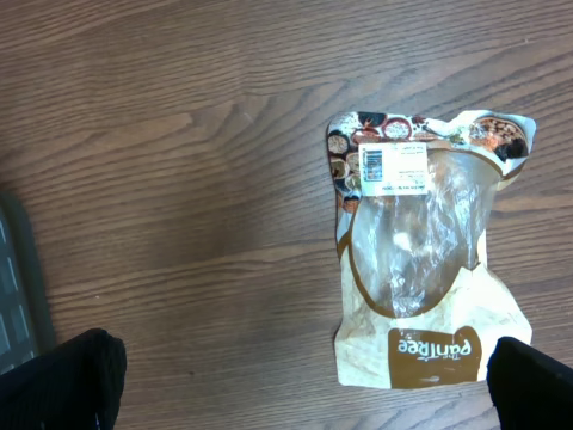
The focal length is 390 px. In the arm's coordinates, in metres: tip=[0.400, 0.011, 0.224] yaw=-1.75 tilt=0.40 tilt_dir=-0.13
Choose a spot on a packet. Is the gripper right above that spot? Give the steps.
Packet: at (421, 169)
Spot straight below the gripper: (305, 241)
Offset right in the image ≈ 0.083 m
Offset up in the image ≈ 0.058 m
Image right, in the arm's axes = (cos(yaw), sin(yaw)) = (cos(-1.75), sin(-1.75)) = (-0.178, -0.984)
Image up, in the arm's axes = (-sin(yaw), cos(yaw)) = (0.984, -0.178)
Move = offset right × image right + offset up × image up = 0.083 × (-0.178, -0.984) + 0.058 × (0.984, -0.178) = (0.042, -0.092) m
New position = tip + move = (0.400, 0.011) + (0.042, -0.092) = (0.442, -0.081) m
Distance to move = √(0.042² + (-0.092)²) = 0.101 m
Lined up (within 0.02 m)? 0.101 ≥ 0.02, so no
